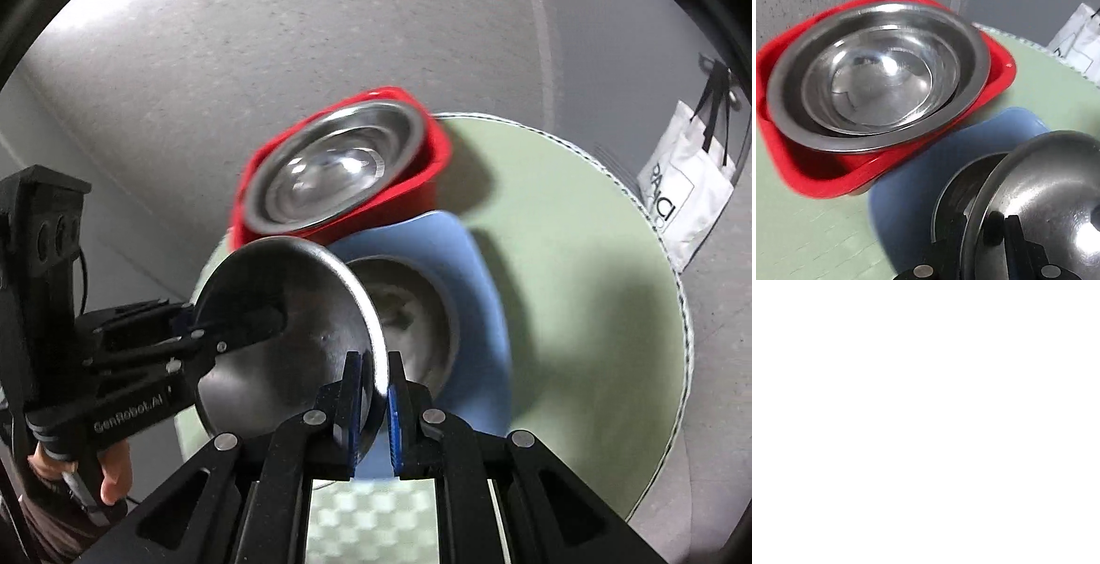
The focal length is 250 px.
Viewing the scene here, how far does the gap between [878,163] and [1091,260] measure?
154 mm

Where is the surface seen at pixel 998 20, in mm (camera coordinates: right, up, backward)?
(310, 572, -1103)

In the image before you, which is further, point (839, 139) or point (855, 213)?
point (855, 213)

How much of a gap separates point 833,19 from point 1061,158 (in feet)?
0.881

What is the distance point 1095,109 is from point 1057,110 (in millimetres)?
77

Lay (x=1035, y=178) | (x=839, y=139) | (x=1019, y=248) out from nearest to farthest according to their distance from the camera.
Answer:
1. (x=1019, y=248)
2. (x=1035, y=178)
3. (x=839, y=139)

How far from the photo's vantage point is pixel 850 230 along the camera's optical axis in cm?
21.7

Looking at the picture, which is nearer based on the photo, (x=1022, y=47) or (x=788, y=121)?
(x=788, y=121)

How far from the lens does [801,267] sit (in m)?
0.192

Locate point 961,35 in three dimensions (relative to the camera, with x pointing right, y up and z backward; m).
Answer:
(0.031, 0.108, -0.252)

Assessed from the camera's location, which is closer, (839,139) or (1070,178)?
(1070,178)

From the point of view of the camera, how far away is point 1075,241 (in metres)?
0.127

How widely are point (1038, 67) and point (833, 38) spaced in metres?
0.306

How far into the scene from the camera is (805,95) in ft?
0.762

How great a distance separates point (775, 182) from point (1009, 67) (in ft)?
0.883

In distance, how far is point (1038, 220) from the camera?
12.6 cm

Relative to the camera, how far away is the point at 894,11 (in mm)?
268

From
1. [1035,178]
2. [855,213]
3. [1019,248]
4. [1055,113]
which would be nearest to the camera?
[1019,248]

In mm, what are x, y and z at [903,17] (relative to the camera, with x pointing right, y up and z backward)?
(-33, 137, -270)

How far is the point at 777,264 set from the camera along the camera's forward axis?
0.191 m

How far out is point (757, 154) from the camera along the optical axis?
0.257 m

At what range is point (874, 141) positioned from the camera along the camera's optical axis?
0.173m
